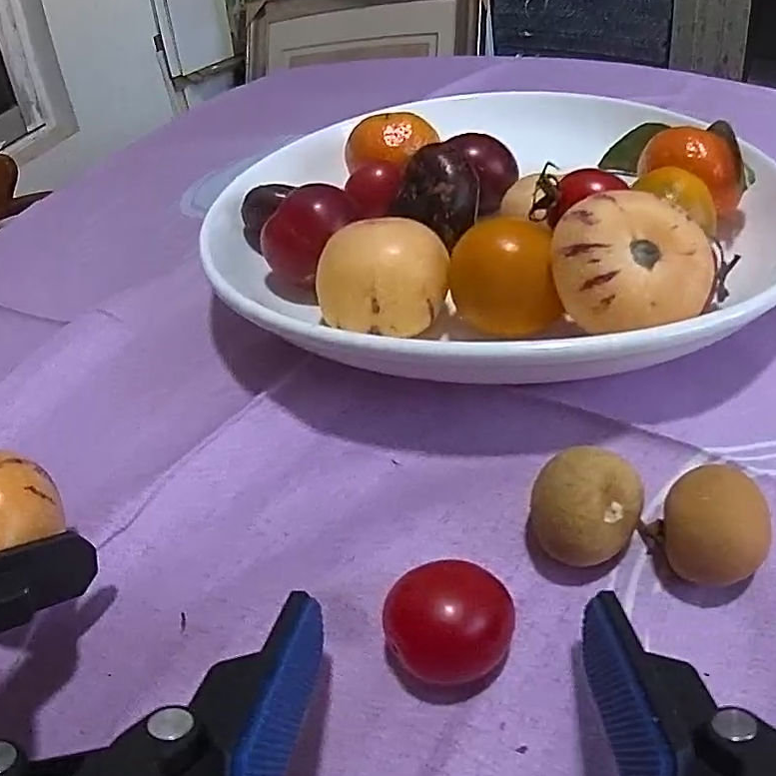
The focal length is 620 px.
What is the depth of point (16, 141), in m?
0.991
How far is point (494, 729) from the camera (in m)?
0.123
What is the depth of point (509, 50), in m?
1.150
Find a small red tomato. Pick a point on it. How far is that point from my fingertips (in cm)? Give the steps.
Where the fingertips would meet: at (454, 624), depth ~ 12.9 cm
Small red tomato: at (448, 620), depth ~ 11.9 cm
Forward = object depth - fingertip depth = 11.9 - 12.9 = -1.0 cm
Right of the fingertips ~ -0.1 cm
Down from the fingertips ~ -0.4 cm
Straight-line distance = sqrt(forward**2 + right**2 + down**2) = sqrt((-1.0)**2 + (-0.1)**2 + (-0.4)**2) = 1.1 cm
